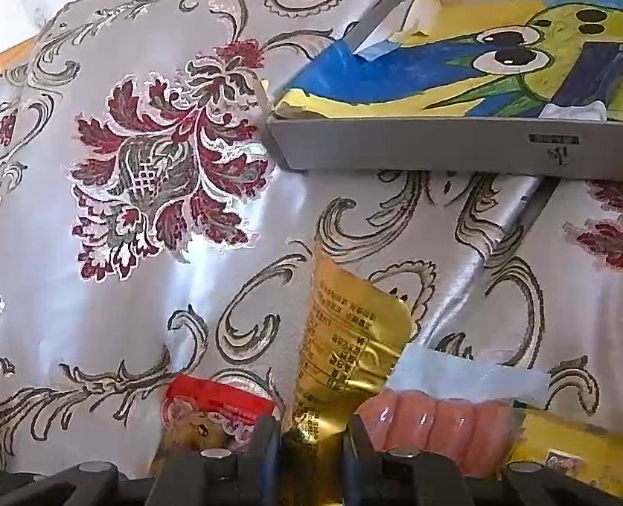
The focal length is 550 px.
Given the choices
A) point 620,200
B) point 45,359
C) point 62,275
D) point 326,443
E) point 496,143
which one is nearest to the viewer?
point 326,443

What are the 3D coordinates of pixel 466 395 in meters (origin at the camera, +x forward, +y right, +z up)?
(0.208, 0.061, -0.055)

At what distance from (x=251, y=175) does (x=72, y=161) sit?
12.6 centimetres

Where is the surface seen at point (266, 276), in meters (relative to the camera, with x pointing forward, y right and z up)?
(0.320, -0.026, -0.013)

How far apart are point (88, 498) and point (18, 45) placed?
66.7 centimetres

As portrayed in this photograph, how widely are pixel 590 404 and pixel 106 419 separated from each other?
230mm

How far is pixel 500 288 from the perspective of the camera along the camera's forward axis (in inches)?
9.12

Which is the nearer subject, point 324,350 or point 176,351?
point 324,350

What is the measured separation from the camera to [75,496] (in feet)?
0.24

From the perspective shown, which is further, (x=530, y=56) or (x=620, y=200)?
(x=530, y=56)

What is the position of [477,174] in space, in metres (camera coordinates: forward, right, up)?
(0.293, 0.090, 0.044)

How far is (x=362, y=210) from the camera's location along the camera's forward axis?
0.32 metres

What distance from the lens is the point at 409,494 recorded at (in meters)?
0.09

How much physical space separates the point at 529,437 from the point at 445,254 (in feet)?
0.32

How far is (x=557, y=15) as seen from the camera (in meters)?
0.39

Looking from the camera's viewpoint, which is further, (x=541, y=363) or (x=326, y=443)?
(x=541, y=363)

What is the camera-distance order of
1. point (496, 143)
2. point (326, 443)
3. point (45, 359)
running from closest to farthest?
1. point (326, 443)
2. point (496, 143)
3. point (45, 359)

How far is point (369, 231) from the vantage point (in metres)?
0.31

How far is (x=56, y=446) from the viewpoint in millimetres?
255

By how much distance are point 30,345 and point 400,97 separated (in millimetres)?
281

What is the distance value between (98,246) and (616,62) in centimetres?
35.4

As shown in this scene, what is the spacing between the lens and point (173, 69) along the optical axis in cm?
39.3

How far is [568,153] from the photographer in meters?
0.23
